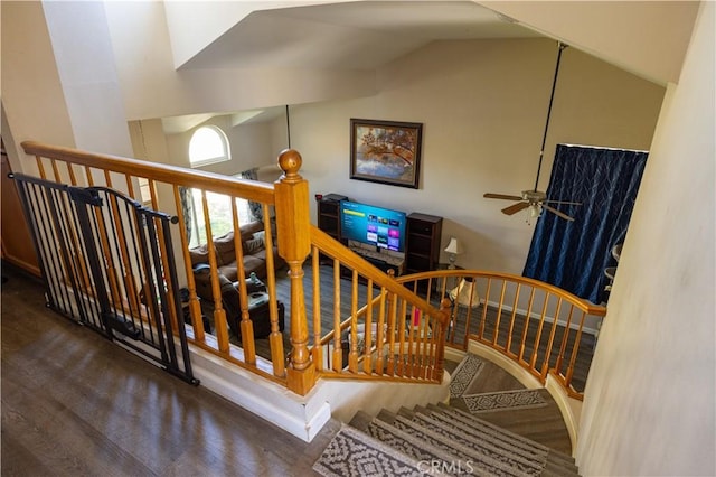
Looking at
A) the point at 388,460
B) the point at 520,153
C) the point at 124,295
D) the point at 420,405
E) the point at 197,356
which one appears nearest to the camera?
the point at 388,460

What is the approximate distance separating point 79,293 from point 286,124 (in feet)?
22.0

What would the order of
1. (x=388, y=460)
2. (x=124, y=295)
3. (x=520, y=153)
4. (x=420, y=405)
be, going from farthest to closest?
(x=520, y=153) > (x=420, y=405) > (x=124, y=295) > (x=388, y=460)

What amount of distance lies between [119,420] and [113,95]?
173 centimetres

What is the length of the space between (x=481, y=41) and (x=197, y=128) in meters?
4.72

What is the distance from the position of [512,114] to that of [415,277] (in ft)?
11.8

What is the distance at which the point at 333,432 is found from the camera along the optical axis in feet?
5.45

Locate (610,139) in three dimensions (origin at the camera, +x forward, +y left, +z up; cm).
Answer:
(559, -335, 132)

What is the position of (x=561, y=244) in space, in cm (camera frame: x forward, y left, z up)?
(629, -304, -9)

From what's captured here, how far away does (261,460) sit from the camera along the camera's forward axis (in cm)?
154

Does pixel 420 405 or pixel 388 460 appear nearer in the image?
pixel 388 460

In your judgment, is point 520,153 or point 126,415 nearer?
point 126,415

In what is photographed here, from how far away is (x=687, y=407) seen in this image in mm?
1126

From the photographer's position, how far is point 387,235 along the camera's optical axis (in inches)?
304

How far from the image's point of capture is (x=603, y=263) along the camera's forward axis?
5.97m

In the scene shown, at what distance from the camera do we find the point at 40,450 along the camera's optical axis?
1574 millimetres

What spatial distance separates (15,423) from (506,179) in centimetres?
631

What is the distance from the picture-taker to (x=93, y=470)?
4.92ft

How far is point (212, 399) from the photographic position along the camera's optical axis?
179 centimetres

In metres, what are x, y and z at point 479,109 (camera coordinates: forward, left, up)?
(6.46, -1.87, 1.99)

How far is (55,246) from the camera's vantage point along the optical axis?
220 centimetres

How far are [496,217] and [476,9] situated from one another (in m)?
4.23

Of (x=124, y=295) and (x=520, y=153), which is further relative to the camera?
(x=520, y=153)
